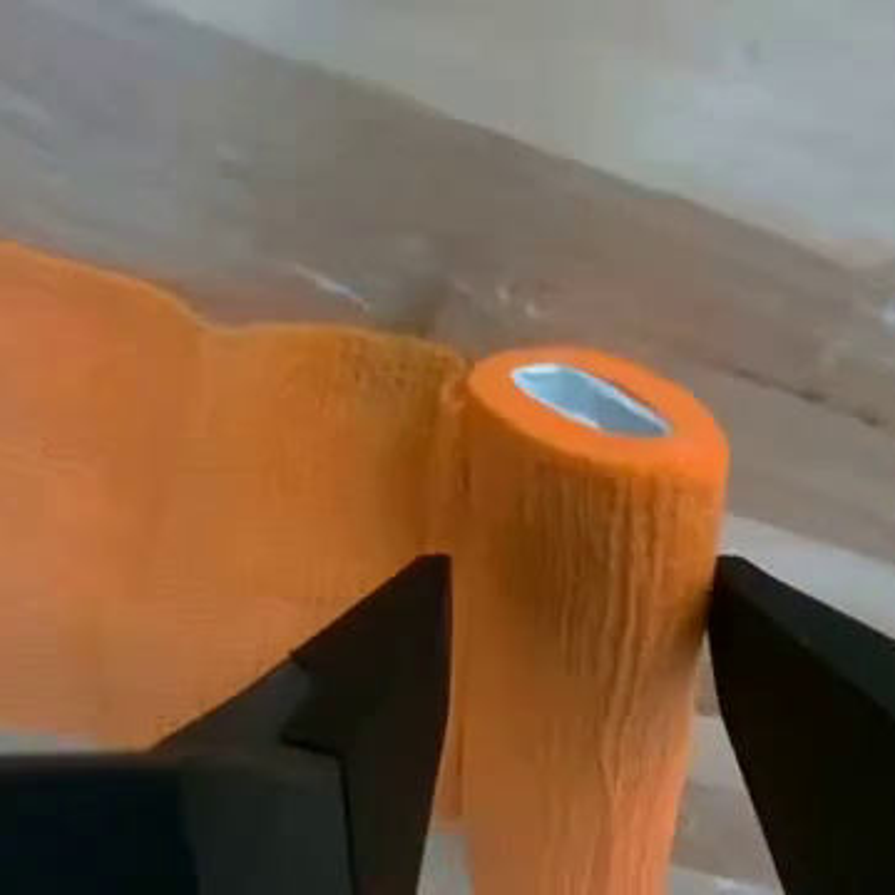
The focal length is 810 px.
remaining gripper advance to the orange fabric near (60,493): 3 cm.
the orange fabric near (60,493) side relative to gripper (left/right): Left.
